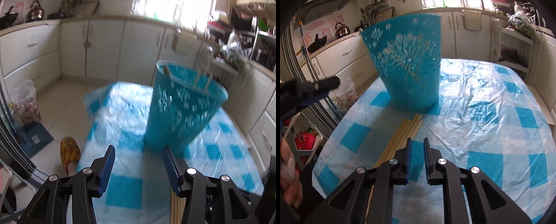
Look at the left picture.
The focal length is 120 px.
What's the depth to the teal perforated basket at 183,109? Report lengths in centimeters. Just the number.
15.2

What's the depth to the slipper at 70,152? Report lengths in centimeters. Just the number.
51.4

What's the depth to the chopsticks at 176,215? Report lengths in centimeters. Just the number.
13.0

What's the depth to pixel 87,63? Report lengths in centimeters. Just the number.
113.0

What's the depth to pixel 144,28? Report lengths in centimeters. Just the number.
88.1

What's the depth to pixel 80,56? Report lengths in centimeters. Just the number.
108.7

